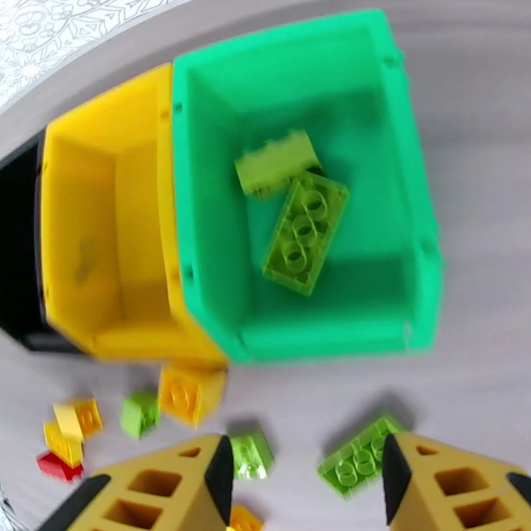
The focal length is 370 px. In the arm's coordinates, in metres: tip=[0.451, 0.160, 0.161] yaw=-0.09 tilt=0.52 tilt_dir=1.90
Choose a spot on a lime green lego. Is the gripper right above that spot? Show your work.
Lime green lego: at (314, 203)
Spot straight below the gripper: (364, 356)
Error right in the picture ≈ -0.028 m
Error up in the picture ≈ 0.085 m
Picture right, in the arm's axes = (cos(yaw), sin(yaw)) = (cos(-0.09), sin(-0.09)) = (0.996, -0.090)
Picture up, in the arm's axes = (-sin(yaw), cos(yaw)) = (0.090, 0.996)
Move = error right × picture right + error up × picture up = -0.028 × (0.996, -0.090) + 0.085 × (0.090, 0.996) = (-0.020, 0.087) m
Target = tip + move = (0.451, 0.160) + (-0.020, 0.087) = (0.431, 0.247) m
Distance to move = √((-0.020)² + 0.087²) = 0.089 m
Lined up (within 0.02 m)? 0.089 ≥ 0.02, so no
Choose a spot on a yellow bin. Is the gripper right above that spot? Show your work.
Yellow bin: at (111, 268)
Spot straight below the gripper: (364, 356)
Error right in the picture ≈ -0.193 m
Error up in the picture ≈ 0.049 m
Picture right, in the arm's axes = (cos(yaw), sin(yaw)) = (cos(-0.09), sin(-0.09)) = (0.996, -0.090)
Picture up, in the arm's axes = (-sin(yaw), cos(yaw)) = (0.090, 0.996)
Move = error right × picture right + error up × picture up = -0.193 × (0.996, -0.090) + 0.049 × (0.090, 0.996) = (-0.188, 0.066) m
Target = tip + move = (0.451, 0.160) + (-0.188, 0.066) = (0.263, 0.226) m
Distance to move = √((-0.188)² + 0.066²) = 0.199 m
Lined up (within 0.02 m)? 0.199 ≥ 0.02, so no
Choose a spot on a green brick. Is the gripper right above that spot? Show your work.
Green brick: at (140, 408)
Spot straight below the gripper: (364, 356)
Error right in the picture ≈ -0.164 m
Error up in the picture ≈ -0.056 m
Picture right, in the arm's axes = (cos(yaw), sin(yaw)) = (cos(-0.09), sin(-0.09)) = (0.996, -0.090)
Picture up, in the arm's axes = (-sin(yaw), cos(yaw)) = (0.090, 0.996)
Move = error right × picture right + error up × picture up = -0.164 × (0.996, -0.090) + (-0.056) × (0.090, 0.996) = (-0.168, -0.041) m
Target = tip + move = (0.451, 0.160) + (-0.168, -0.041) = (0.283, 0.119) m
Distance to move = √((-0.168)² + (-0.041)²) = 0.173 m
Lined up (within 0.02 m)? 0.173 ≥ 0.02, so no
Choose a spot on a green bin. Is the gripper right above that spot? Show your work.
Green bin: at (327, 76)
Spot straight below the gripper: (364, 356)
Error right in the picture ≈ -0.019 m
Error up in the picture ≈ 0.164 m
Picture right, in the arm's axes = (cos(yaw), sin(yaw)) = (cos(-0.09), sin(-0.09)) = (0.996, -0.090)
Picture up, in the arm's axes = (-sin(yaw), cos(yaw)) = (0.090, 0.996)
Move = error right × picture right + error up × picture up = -0.019 × (0.996, -0.090) + 0.164 × (0.090, 0.996) = (-0.004, 0.165) m
Target = tip + move = (0.451, 0.160) + (-0.004, 0.165) = (0.447, 0.325) m
Distance to move = √((-0.004)² + 0.165²) = 0.165 m
Lined up (within 0.02 m)? 0.165 ≥ 0.02, so no
